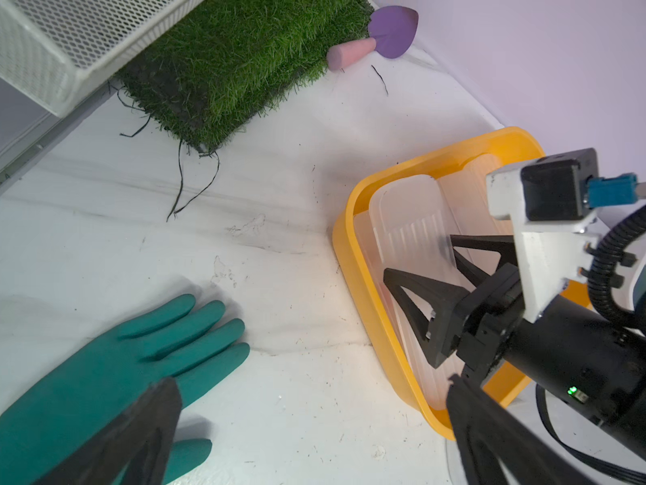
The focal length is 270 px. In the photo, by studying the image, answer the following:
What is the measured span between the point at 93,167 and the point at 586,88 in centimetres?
66.5

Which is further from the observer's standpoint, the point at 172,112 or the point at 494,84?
the point at 494,84

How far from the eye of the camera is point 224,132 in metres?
0.281

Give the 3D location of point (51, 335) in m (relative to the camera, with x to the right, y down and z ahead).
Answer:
(-0.214, 0.068, 0.210)

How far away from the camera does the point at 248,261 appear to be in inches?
10.92

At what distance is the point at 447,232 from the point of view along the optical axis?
283 millimetres

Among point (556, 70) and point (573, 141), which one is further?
point (573, 141)

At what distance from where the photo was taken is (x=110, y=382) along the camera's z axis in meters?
0.206

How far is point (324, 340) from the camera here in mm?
290

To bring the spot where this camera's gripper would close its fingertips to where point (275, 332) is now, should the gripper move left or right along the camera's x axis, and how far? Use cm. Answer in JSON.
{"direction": "left", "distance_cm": 4.6}

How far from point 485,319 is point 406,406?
17.8 cm

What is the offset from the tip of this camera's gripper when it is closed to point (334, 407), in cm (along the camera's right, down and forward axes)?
(1.2, 10.8, 18.4)

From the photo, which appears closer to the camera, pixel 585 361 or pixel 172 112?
pixel 585 361

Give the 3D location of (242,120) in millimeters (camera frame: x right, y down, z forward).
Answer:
(-88, -123, 292)

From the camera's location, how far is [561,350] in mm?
173

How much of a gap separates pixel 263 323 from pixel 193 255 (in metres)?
0.092

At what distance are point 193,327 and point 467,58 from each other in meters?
0.562

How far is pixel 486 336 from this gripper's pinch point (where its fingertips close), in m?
0.139

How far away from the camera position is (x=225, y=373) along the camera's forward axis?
23.5 centimetres

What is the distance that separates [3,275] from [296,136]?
287mm

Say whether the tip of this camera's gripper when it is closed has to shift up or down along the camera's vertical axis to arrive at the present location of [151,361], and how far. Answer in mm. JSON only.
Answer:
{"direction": "down", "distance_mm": 41}

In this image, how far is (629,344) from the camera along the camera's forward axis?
0.164 m

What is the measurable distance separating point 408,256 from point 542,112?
0.429 metres

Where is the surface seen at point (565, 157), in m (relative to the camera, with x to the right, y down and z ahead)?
(0.126, -0.041, 0.143)

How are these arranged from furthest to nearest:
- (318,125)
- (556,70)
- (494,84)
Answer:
(494,84), (556,70), (318,125)

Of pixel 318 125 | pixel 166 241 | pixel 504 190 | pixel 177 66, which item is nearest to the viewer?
pixel 504 190

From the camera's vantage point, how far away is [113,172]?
0.248 meters
